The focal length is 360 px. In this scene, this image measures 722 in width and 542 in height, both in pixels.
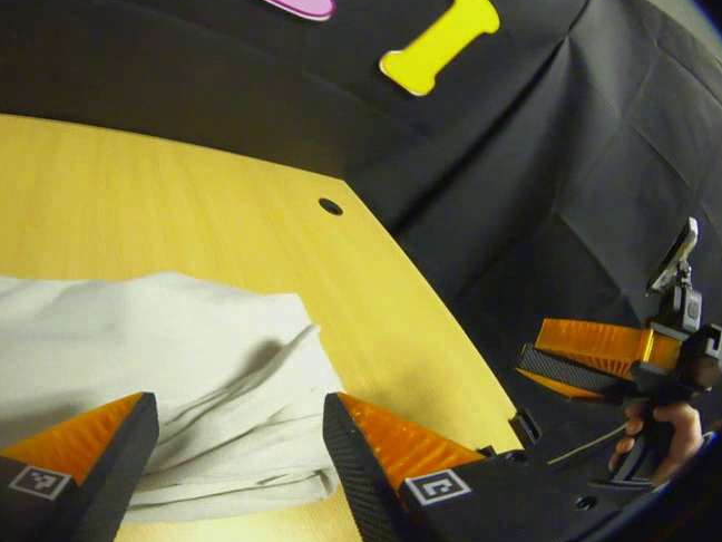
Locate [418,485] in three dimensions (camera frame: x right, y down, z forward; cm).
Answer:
(2.0, 6.3, 7.8)

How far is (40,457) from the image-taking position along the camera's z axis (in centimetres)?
5.7

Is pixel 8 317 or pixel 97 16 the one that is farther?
pixel 97 16

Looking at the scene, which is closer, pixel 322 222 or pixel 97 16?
pixel 97 16

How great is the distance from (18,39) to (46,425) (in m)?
0.50

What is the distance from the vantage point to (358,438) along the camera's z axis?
112 millimetres

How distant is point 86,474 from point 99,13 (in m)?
0.52

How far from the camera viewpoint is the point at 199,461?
19.3 cm

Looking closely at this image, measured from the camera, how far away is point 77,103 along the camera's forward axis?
13.52 inches

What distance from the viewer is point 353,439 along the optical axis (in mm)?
111

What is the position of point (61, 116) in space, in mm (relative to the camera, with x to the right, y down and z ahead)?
(-434, -268, 346)

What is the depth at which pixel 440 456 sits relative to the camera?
0.10 metres

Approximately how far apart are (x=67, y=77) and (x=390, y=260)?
69.3cm

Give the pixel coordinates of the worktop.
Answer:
[37,190]

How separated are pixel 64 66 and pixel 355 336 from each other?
0.59 meters

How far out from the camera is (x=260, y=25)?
1.265 feet

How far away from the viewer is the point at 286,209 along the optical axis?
2.016 ft

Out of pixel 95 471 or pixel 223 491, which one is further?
pixel 223 491
